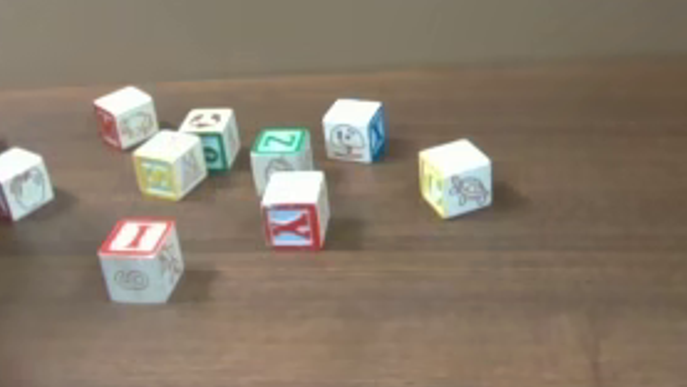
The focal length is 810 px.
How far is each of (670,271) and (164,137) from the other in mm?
298

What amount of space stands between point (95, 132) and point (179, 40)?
105 mm

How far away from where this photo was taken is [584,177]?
472mm

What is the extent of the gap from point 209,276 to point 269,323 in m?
0.05

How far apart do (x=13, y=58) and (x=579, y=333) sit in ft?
1.66

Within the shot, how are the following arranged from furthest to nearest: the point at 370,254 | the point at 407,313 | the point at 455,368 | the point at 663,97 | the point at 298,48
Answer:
the point at 298,48 → the point at 663,97 → the point at 370,254 → the point at 407,313 → the point at 455,368

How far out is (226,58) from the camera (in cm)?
64.3

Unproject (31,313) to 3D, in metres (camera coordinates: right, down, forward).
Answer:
(-0.156, 0.059, 0.416)

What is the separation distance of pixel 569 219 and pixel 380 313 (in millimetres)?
123

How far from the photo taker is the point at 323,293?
40.8 centimetres

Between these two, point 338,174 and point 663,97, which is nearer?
point 338,174

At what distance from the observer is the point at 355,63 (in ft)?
2.09

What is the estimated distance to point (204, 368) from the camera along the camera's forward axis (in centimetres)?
37.3

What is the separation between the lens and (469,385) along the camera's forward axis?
349 mm

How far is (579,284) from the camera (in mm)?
394

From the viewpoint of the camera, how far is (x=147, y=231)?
41.3cm

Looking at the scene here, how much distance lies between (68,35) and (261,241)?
0.30 metres

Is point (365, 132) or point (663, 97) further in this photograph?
point (663, 97)

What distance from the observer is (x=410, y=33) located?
0.62 m

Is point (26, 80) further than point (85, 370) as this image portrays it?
Yes

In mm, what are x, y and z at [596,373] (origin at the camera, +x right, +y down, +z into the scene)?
(107, 75, 347)

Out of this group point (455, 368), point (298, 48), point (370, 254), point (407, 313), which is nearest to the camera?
point (455, 368)

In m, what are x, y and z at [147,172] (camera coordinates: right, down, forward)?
(-0.118, -0.014, 0.493)
